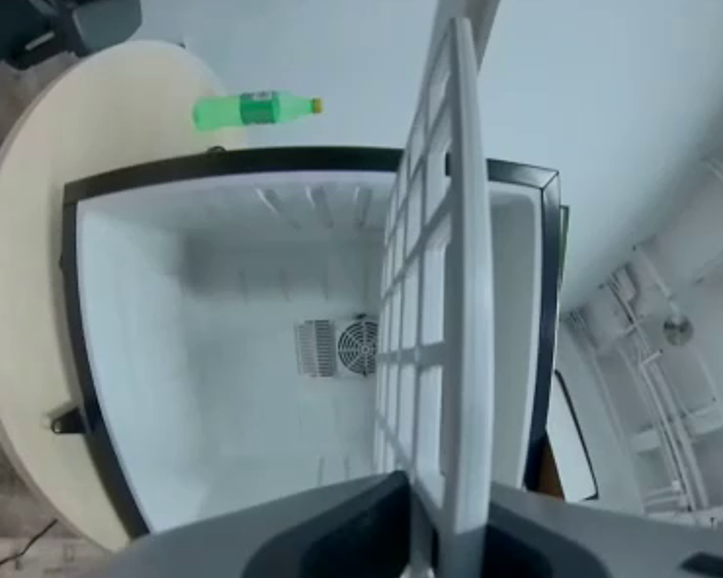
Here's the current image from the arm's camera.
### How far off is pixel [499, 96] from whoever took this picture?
95.5 cm

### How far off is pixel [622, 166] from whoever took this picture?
109.9 cm

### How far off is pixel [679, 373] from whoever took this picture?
120.8 cm

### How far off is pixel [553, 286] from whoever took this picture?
23.7 cm

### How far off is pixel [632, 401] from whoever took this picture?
159.1 cm

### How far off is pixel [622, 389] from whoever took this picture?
170.0 cm

